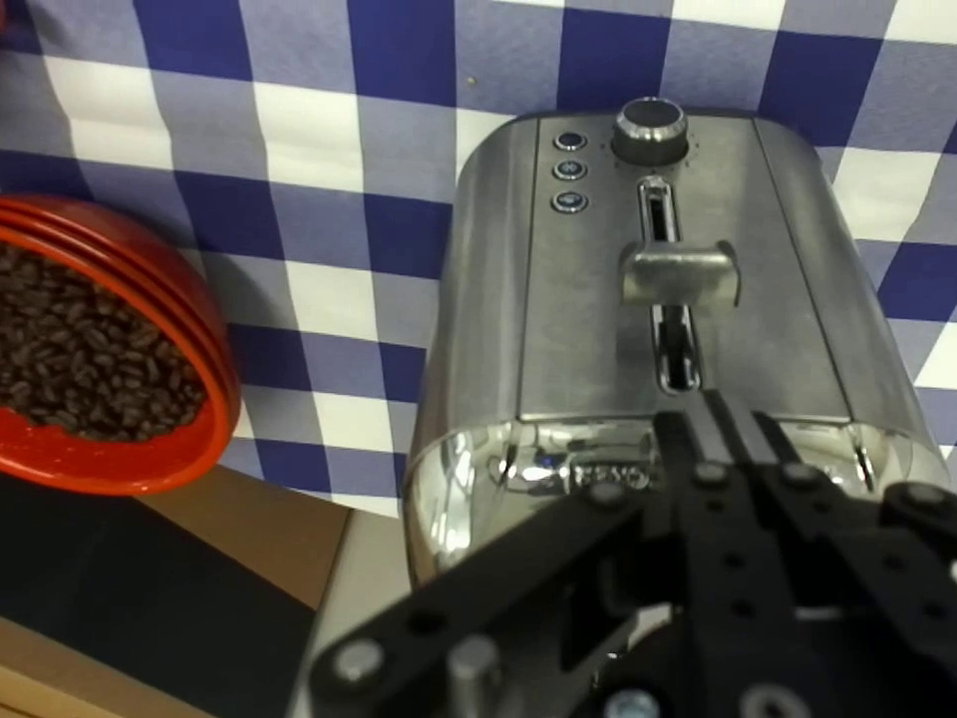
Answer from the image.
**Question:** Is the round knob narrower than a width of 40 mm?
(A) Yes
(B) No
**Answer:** (A)

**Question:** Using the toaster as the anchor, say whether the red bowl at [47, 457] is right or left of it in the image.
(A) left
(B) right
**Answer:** (A)

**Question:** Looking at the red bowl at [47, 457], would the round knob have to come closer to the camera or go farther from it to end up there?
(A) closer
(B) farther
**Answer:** (B)

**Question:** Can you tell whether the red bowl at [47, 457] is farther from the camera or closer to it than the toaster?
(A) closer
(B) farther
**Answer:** (B)

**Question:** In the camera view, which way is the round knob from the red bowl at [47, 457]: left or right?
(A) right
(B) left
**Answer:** (A)

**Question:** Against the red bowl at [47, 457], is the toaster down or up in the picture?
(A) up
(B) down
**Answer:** (A)

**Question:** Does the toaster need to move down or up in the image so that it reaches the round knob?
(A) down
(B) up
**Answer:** (B)

